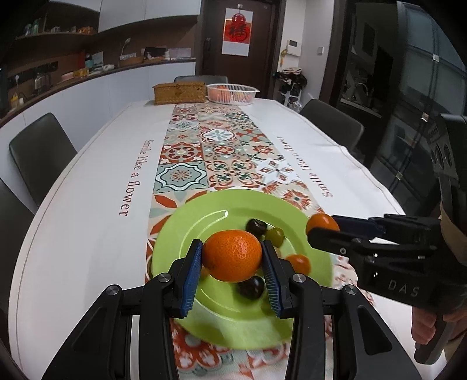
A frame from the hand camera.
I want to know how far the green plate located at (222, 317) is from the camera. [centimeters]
Looks like 15.2 cm.

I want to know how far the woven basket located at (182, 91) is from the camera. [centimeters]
Looks like 72.3 cm.

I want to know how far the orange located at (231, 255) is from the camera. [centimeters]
Looks like 10.3 cm.

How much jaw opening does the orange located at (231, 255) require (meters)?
Close to 0.038 m.

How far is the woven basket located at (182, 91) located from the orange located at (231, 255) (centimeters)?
It's about 85.5 cm.

